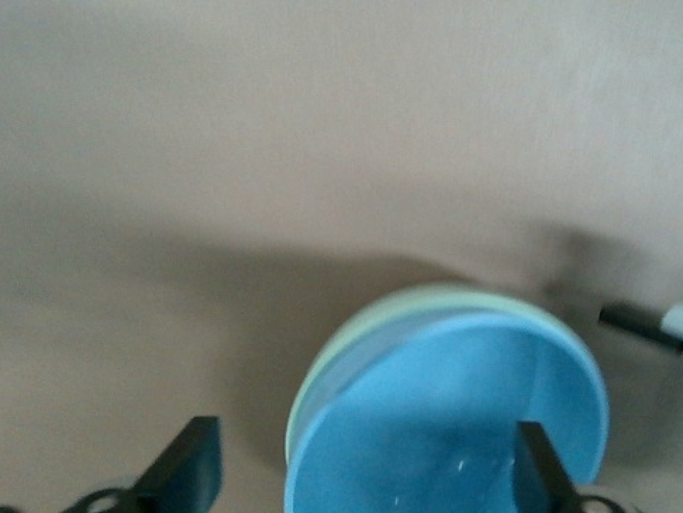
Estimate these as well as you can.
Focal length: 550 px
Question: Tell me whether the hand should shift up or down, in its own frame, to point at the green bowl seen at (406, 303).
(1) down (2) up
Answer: 2

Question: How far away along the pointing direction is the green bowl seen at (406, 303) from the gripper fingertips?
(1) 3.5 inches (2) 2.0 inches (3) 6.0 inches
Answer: 2

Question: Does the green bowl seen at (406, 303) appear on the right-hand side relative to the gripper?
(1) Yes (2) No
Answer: 1

